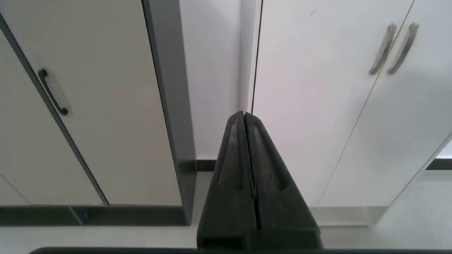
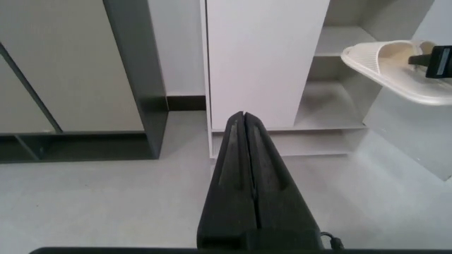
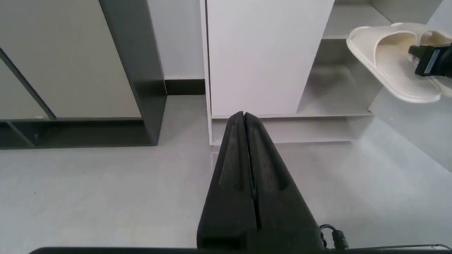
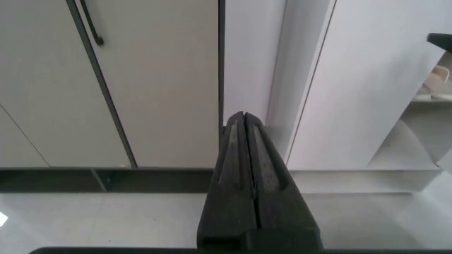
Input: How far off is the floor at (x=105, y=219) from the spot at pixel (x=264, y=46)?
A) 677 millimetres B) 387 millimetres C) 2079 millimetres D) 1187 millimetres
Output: A)
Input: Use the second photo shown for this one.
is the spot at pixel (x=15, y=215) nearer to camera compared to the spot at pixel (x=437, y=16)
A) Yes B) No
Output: B)
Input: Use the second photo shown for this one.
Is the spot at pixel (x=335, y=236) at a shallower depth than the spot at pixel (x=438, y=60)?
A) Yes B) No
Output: B)
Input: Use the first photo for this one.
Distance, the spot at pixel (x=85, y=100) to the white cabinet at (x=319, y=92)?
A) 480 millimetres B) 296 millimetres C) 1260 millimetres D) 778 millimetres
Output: A)
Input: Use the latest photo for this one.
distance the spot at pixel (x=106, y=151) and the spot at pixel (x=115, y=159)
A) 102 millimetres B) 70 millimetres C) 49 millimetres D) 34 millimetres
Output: D)
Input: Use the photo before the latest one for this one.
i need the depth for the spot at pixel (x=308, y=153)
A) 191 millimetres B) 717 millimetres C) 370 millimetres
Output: B)
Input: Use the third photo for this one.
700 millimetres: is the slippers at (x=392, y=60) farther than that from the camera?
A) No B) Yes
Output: A)
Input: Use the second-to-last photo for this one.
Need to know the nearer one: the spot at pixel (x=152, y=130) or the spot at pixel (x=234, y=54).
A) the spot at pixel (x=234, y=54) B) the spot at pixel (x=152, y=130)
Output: A)
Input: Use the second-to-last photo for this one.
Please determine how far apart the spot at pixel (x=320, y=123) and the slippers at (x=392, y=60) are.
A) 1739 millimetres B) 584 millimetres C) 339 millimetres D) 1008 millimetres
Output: C)
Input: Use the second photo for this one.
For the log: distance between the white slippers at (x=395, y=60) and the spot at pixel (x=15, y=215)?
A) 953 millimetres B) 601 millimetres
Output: A)
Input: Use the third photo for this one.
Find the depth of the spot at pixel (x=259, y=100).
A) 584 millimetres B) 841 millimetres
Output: A)
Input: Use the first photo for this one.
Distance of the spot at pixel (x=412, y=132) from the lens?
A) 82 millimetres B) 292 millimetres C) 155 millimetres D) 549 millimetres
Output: D)
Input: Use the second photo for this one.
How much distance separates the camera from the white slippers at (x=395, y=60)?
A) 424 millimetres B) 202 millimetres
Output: A)
